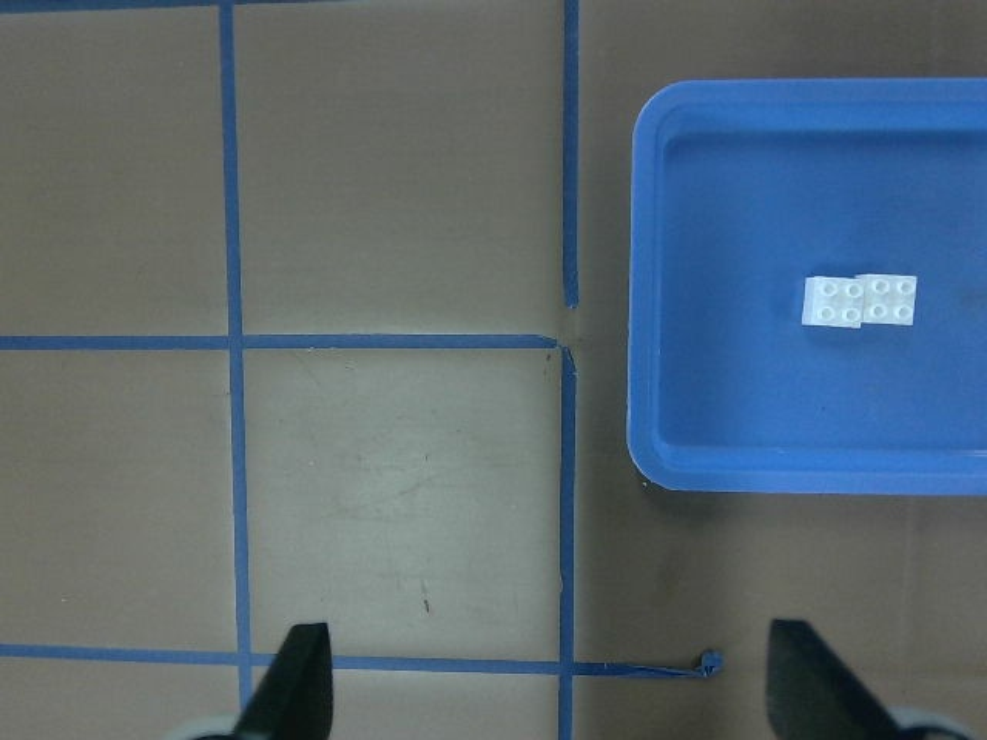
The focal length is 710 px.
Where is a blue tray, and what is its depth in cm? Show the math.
Position in the image: (773, 184)
Opposite edges: (807, 80), (807, 491)
Apparent size = 491 − 80 = 411 px
Actual size ≈ 26.5 cm
Distance = focal length × actual size ÷ apparent size = 710 × 26.5 ÷ 411 = 45.8 cm
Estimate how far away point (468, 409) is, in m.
0.515
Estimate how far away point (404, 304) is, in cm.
51.2
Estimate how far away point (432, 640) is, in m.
0.531
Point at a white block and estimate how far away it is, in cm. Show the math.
Position in the image: (835, 299)
Opposite edges: (832, 325), (834, 277)
Apparent size = √((834 − 832)² + (325 − 277)²) = 48 px
Actual size ≈ 3.1 cm
Distance = focal length × actual size ÷ apparent size = 710 × 3.1 ÷ 48 = 45.9 cm
